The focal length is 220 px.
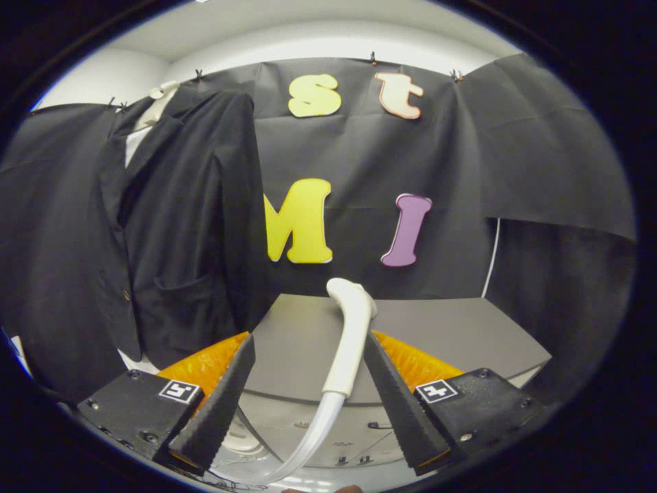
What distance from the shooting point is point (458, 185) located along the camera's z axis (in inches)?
27.71

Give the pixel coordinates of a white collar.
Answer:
(153, 109)

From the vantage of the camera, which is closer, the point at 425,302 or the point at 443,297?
the point at 425,302

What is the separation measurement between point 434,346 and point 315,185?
2.007 ft

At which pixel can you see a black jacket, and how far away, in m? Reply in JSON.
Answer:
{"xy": [177, 226], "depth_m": 0.275}

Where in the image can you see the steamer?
[348, 342]

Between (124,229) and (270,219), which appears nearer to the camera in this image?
(124,229)

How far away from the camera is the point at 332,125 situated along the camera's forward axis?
66.8 centimetres

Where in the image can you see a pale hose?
(307, 438)

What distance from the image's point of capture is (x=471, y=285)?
746 mm

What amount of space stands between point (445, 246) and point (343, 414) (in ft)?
2.43

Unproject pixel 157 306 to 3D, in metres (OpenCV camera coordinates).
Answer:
(-0.280, 0.111, 0.276)

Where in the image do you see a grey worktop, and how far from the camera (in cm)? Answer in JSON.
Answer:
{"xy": [458, 335], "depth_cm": 31.5}

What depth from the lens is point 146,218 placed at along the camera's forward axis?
0.870ft

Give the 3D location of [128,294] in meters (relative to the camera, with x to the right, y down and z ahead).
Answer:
(-0.348, 0.092, 0.266)

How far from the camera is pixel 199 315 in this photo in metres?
0.29

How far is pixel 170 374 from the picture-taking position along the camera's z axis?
2.69 inches

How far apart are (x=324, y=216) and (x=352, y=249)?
16.2 cm

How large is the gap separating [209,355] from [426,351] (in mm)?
306

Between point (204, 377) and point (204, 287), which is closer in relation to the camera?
point (204, 377)

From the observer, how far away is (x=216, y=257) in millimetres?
308

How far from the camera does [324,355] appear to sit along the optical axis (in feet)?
0.94
